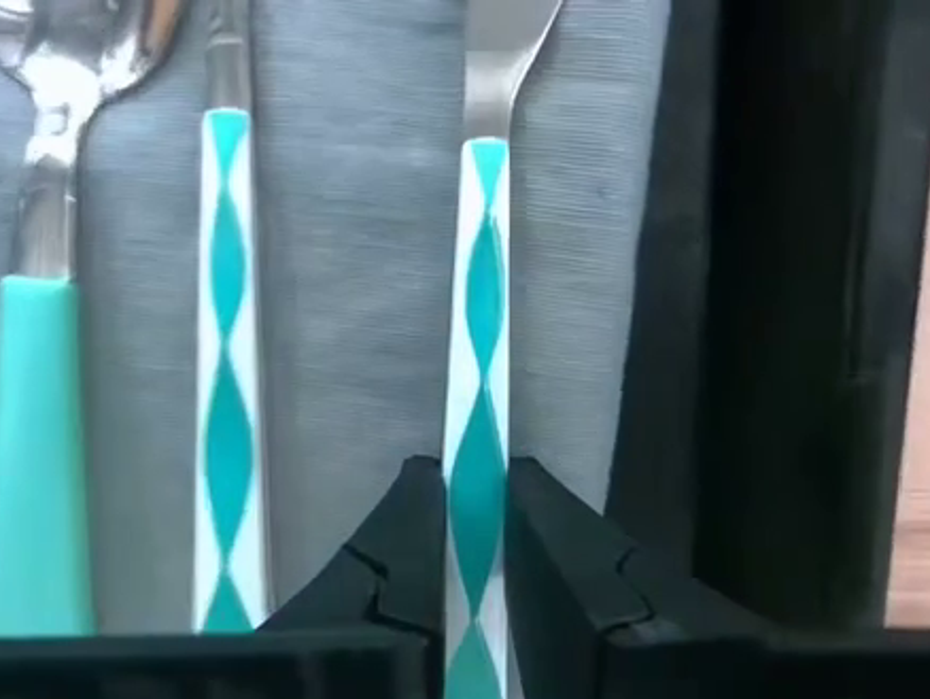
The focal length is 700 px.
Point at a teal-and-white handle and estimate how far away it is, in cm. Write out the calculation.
Pixel: (228, 521)
Edges: (198, 370), (260, 370)
Apparent span = 260 - 198 = 62 px
Real span: about 1.1 cm
Distance = focal length * real span / apparent span = 700 * 1.1 / 62 = 12.4 cm
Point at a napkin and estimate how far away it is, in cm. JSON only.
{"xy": [355, 56], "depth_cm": 12.4}
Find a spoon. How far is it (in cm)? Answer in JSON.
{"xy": [77, 49], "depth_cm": 11.5}
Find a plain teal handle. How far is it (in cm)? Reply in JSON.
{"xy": [35, 604], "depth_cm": 11.8}
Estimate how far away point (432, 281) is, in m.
0.129
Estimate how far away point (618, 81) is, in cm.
12.2
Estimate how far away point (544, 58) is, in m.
0.123
